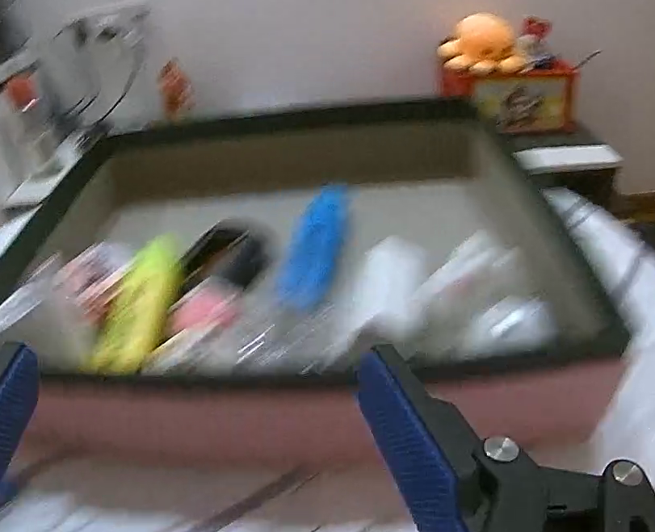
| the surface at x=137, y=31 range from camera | 44 in |
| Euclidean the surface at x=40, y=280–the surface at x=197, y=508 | 4 in |
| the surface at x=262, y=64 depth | 47 in |
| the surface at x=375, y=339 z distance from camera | 8 in |
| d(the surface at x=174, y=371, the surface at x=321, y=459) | 3 in |
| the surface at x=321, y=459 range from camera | 7 in |
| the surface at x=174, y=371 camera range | 6 in |
